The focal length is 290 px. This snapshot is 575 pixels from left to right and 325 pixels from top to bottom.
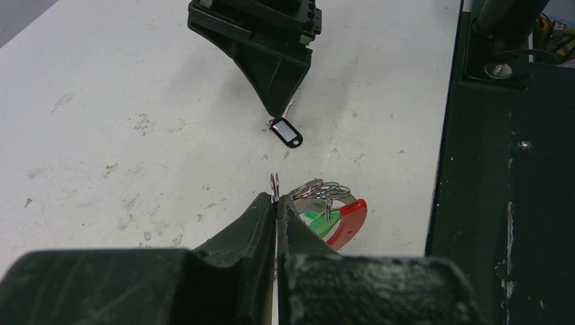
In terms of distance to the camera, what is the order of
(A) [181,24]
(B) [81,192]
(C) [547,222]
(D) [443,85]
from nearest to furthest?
(C) [547,222] → (B) [81,192] → (D) [443,85] → (A) [181,24]

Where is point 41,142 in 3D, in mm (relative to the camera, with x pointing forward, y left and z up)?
(375, 317, 31)

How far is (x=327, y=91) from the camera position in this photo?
0.372 m

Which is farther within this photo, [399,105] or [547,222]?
[399,105]

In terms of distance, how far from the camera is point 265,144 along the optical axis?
13.34 inches

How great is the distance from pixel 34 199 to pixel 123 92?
171 mm

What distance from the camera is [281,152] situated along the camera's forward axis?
331 mm

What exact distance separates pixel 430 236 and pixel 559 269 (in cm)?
10.1

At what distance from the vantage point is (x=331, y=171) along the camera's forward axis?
12.31 inches

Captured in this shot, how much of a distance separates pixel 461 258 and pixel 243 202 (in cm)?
20.9

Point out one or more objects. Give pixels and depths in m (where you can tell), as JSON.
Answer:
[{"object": "keyring", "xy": [320, 191]}, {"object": "green key", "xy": [316, 222]}, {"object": "dark base plate", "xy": [502, 203], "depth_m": 0.276}]

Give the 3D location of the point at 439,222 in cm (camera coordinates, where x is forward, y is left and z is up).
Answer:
(27.5, -14.5, -5.3)

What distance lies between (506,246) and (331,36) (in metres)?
0.335

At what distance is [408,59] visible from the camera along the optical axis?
386 mm

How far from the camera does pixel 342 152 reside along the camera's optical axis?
1.061 feet

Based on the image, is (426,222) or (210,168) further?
(210,168)

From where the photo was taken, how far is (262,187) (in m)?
0.311

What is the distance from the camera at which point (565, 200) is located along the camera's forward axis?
272 mm
